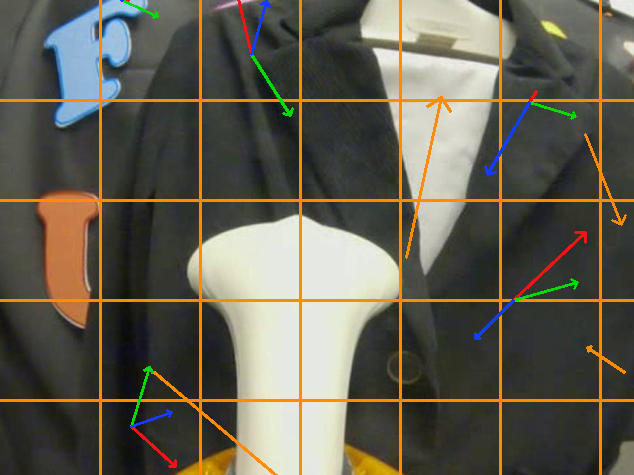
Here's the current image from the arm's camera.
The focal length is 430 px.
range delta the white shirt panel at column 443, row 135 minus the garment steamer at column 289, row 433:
6.0 inches
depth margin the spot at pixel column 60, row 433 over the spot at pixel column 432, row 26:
17.3 inches
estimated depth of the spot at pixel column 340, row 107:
10.1 inches
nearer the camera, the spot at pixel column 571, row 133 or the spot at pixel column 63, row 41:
The spot at pixel column 571, row 133
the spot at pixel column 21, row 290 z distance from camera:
28.0 inches
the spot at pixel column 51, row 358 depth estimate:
27.7 inches
